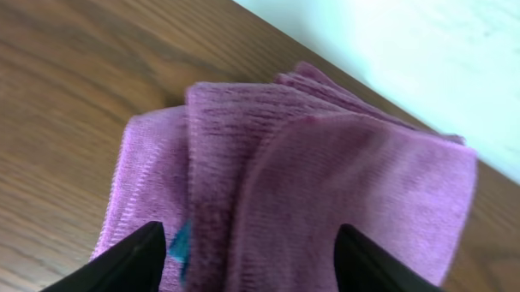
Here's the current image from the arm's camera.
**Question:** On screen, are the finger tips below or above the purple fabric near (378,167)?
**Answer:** Below

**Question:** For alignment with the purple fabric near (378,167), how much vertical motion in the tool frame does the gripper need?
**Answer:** 0.4 cm up

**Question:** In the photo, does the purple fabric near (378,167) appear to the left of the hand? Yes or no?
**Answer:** No

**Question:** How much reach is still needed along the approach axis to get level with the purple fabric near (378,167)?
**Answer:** Approx. 3.8 cm

